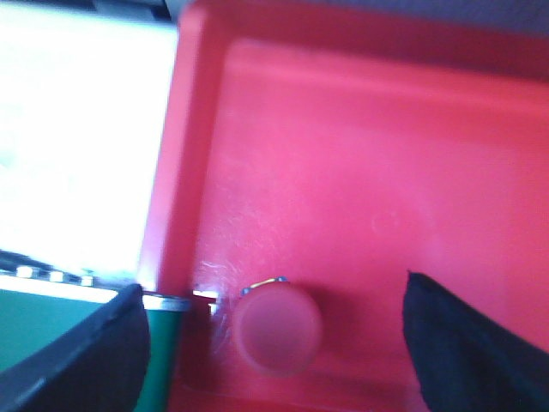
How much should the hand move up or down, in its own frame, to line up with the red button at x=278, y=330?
down 4.2 centimeters

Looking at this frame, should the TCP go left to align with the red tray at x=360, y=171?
no

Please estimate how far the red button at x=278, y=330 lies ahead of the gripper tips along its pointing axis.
4.6 centimeters

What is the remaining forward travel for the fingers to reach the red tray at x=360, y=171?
15.6 centimeters

